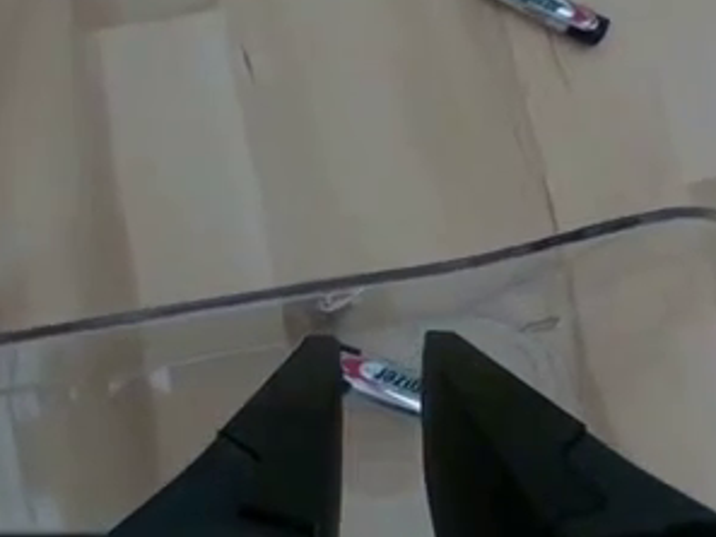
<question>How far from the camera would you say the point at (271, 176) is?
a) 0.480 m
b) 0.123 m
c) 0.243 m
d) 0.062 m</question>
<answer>c)</answer>
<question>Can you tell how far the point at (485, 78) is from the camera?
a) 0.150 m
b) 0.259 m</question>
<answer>b)</answer>
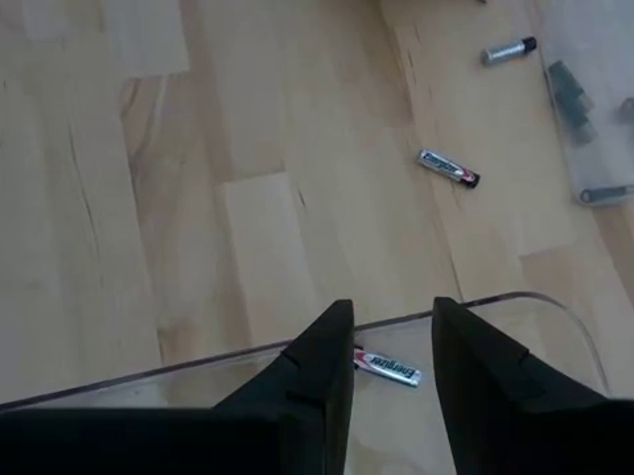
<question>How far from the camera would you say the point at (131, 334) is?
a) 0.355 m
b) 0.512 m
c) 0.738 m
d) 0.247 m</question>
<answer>d)</answer>
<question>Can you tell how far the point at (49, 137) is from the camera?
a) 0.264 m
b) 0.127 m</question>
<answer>a)</answer>
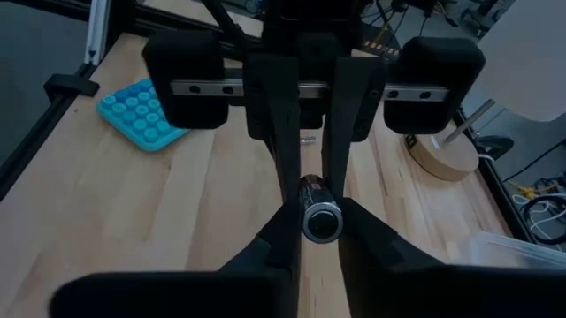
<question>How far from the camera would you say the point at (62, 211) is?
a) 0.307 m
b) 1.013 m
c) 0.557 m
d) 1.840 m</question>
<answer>a)</answer>
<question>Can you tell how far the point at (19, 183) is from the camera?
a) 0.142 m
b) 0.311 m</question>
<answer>b)</answer>
